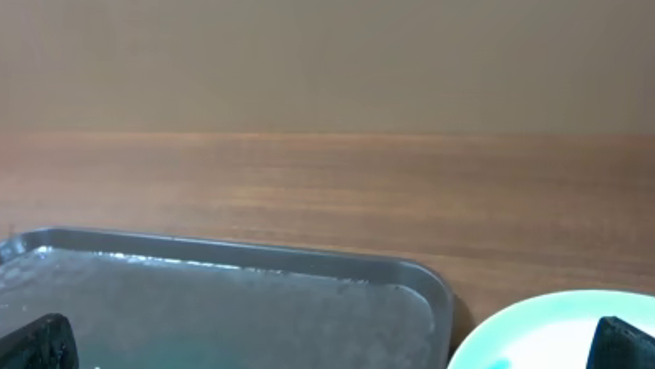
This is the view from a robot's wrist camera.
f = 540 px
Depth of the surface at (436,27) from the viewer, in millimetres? It's roughly 557 mm from the lens.
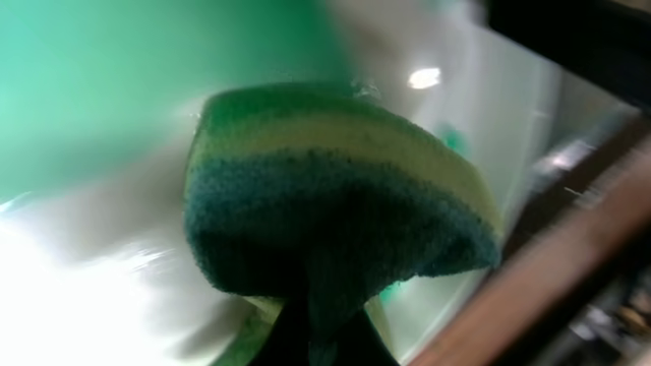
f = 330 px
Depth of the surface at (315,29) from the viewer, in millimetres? It's roughly 73 mm from the lens.
